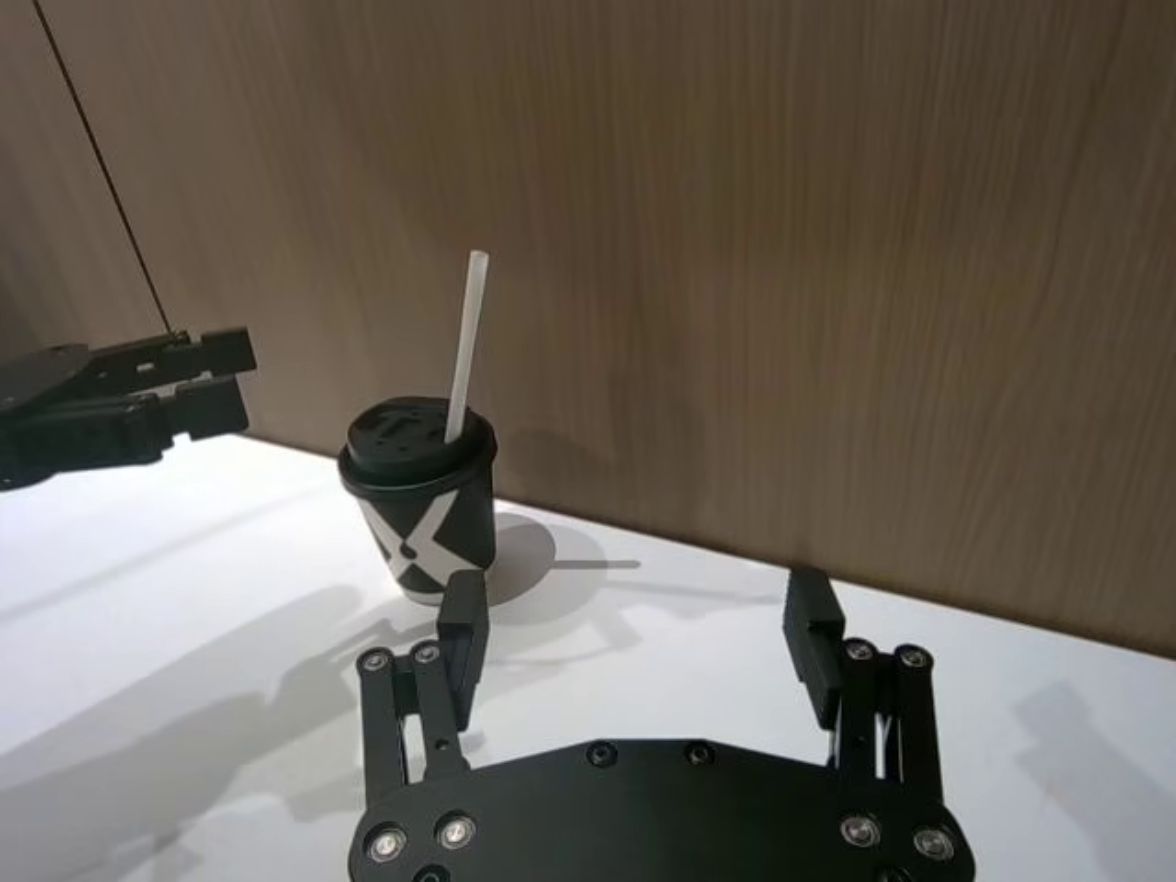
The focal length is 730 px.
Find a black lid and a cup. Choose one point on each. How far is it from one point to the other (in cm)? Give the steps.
Black lid: at (397, 449), depth ≈ 39.1 cm
Cup: at (423, 487), depth ≈ 38.1 cm
Difference in the image plane ≈ 2.6 cm
Depth difference = 39.1 − 38.1 = 1.0 cm
Straight-line distance = √(difference in the image plane² + depth difference²) = √(2.6² + 1.0²) = 2.8 cm
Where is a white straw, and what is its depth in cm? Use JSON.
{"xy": [460, 375], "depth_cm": 37.1}
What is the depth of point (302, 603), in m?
0.449
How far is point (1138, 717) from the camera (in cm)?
33.1
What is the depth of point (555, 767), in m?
0.115
